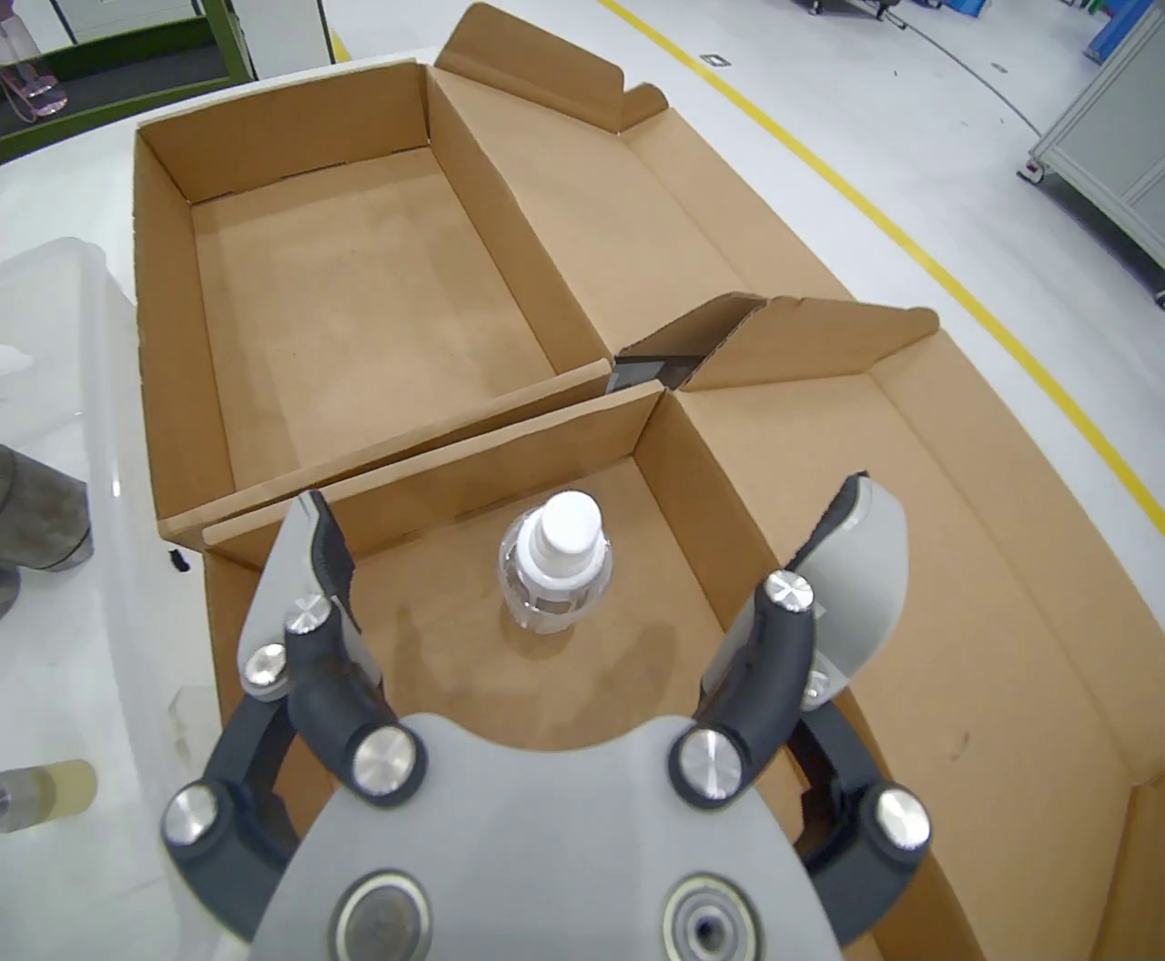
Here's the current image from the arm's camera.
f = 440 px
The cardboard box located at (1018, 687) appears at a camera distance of 0.21 m.
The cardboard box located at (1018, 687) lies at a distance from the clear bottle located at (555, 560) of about 0.27 m.
